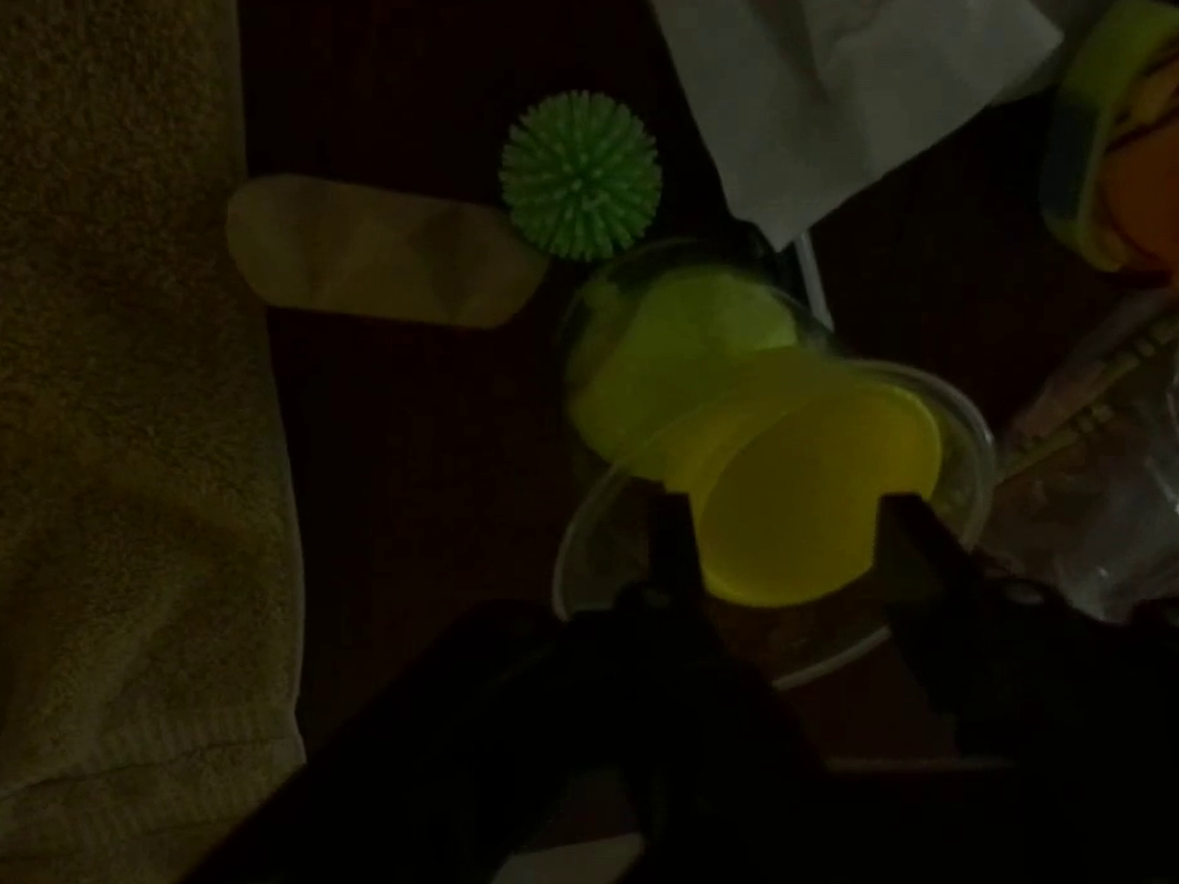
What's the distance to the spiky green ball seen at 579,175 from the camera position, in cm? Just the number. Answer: 22.1
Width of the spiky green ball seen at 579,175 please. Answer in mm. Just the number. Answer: 39
